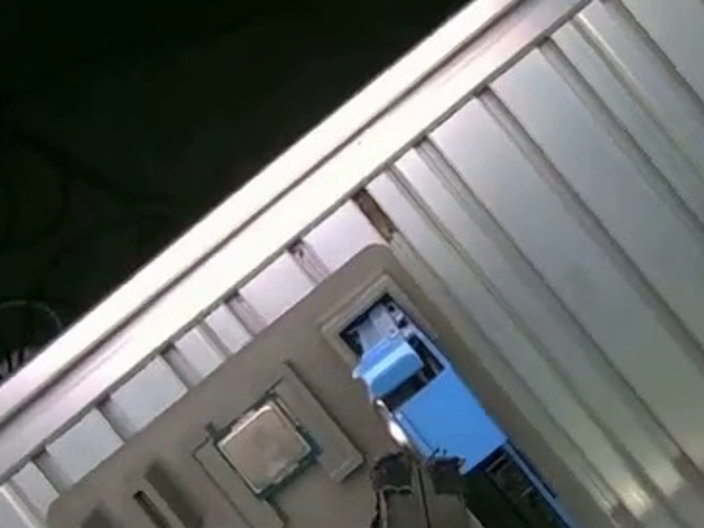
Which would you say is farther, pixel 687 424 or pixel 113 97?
pixel 113 97

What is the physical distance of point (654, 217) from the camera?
37.8cm

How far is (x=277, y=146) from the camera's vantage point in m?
1.186

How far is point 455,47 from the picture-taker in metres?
0.370

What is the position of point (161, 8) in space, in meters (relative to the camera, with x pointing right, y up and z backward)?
(-0.299, 0.400, -1.170)

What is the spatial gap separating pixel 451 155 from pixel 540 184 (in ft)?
0.152

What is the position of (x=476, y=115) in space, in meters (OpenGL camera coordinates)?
(0.062, 0.074, -0.373)

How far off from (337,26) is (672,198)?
0.892 meters

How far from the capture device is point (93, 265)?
119.4cm

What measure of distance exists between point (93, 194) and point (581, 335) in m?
0.966

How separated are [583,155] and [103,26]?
0.992 meters

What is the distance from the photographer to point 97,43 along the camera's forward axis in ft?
3.841

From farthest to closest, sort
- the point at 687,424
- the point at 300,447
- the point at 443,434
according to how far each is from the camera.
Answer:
the point at 687,424, the point at 300,447, the point at 443,434

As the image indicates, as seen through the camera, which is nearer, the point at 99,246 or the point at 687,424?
the point at 687,424

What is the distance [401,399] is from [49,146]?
1099 mm

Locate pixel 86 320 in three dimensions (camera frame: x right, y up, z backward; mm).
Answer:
(-128, -27, -372)

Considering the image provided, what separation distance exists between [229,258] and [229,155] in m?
0.839

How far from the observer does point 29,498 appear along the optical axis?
375mm

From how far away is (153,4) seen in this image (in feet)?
3.836

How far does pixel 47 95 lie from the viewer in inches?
46.24

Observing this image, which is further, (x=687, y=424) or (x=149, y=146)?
(x=149, y=146)

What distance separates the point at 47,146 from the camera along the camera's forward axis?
1180 millimetres

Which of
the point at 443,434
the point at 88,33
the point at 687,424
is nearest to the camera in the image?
the point at 443,434
